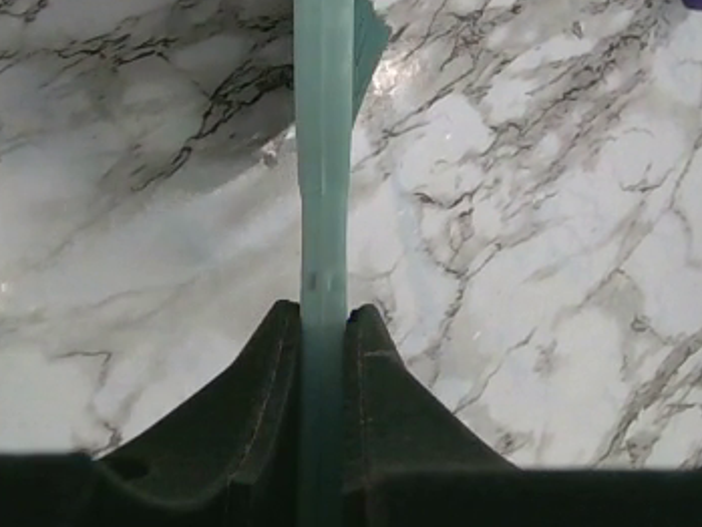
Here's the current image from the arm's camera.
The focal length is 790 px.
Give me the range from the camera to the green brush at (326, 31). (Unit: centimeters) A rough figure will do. 12 cm
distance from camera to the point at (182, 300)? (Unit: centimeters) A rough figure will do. 25 cm
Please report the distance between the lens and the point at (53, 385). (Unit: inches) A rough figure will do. 9 in
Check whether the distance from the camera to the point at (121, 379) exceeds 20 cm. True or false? true
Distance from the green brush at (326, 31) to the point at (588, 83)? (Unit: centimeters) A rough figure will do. 22 cm
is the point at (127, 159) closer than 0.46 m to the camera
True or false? true
